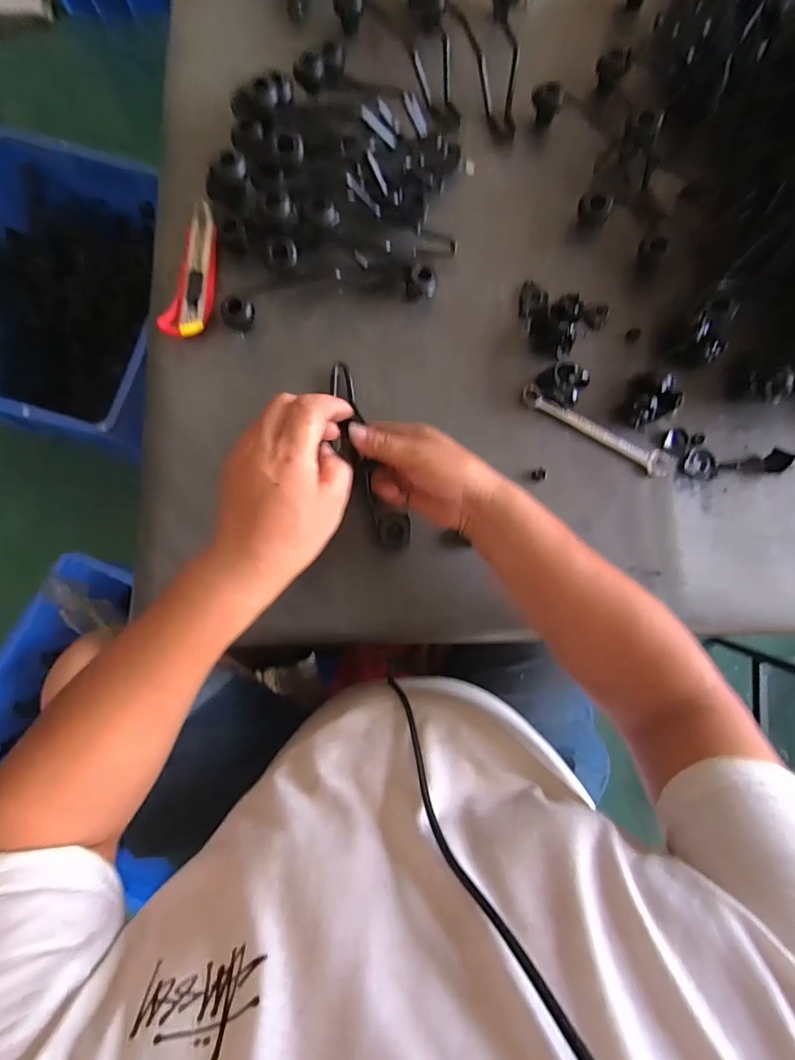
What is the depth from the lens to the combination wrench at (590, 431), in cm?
49.0
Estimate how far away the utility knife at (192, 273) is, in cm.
48.7
